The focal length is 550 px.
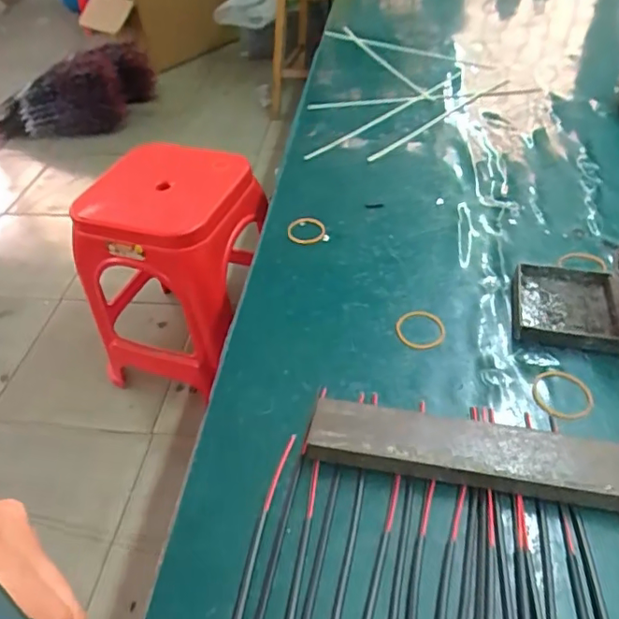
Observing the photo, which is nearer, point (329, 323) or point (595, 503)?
point (595, 503)

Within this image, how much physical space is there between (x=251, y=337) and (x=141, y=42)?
7.059 ft

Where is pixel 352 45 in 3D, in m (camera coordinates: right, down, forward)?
(0.056, -0.347, 0.720)

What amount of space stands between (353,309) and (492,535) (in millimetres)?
181

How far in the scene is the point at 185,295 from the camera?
0.974 m

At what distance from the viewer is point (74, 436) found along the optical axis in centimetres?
116.6

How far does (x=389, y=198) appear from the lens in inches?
19.83

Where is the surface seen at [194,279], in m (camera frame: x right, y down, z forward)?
(-0.198, -0.052, 0.944)

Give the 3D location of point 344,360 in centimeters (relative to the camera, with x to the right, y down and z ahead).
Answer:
(2.4, 3.4, 37.0)

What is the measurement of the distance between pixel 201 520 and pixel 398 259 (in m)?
0.252

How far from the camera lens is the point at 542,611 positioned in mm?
258

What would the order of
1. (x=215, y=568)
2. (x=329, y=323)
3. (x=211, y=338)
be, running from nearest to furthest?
(x=215, y=568)
(x=329, y=323)
(x=211, y=338)

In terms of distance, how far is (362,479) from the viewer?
31.2 centimetres

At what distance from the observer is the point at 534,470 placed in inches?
11.42

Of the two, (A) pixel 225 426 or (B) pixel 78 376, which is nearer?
(A) pixel 225 426

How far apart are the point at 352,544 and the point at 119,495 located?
90.8 centimetres

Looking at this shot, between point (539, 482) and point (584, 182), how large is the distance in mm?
328

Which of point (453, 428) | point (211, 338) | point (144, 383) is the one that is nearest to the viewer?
point (453, 428)

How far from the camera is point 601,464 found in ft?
0.945

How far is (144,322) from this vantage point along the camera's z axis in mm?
1315

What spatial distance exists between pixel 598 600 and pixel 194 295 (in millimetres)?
800

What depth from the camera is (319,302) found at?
413mm

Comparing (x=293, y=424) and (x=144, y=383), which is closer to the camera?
(x=293, y=424)
